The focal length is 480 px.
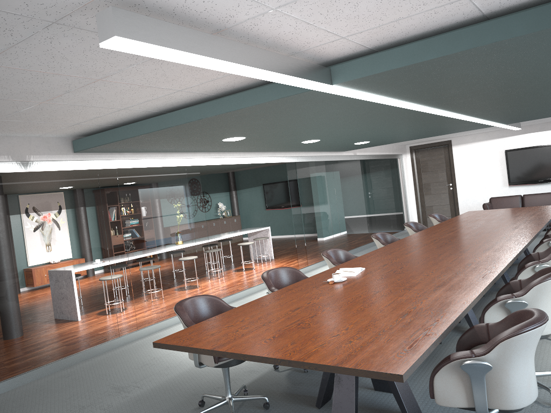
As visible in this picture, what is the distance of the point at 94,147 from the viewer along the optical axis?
14.6ft

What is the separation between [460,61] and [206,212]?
12294 mm

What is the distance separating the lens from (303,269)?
26.2ft

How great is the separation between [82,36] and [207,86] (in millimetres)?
1250

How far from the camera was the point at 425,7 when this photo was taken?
88.6 inches

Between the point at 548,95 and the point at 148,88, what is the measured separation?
3.86 metres

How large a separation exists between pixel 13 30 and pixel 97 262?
3331mm

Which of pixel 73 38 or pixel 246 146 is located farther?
pixel 246 146

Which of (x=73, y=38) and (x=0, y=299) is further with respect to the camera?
(x=0, y=299)

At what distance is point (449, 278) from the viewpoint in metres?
3.15

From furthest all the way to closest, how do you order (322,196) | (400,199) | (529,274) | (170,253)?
(400,199), (322,196), (170,253), (529,274)

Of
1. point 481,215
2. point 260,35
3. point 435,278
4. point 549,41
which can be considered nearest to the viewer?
point 260,35

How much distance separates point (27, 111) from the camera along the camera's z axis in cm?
337

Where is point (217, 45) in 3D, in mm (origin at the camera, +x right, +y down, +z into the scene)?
(-258, -718, 2125)

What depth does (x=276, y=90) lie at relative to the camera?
10.6 feet

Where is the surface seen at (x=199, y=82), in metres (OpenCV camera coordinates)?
(-0.50, -0.82, 3.13)

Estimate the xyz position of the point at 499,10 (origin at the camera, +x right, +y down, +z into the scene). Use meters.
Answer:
(1.13, -1.00, 2.42)

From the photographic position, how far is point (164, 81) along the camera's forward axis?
9.87 feet

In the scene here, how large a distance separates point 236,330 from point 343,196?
7023 mm

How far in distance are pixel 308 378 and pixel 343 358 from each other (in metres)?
1.75

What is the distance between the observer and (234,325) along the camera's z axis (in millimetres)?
2649

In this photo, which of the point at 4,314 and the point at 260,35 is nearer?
the point at 260,35

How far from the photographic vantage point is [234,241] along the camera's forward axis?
14.9 meters
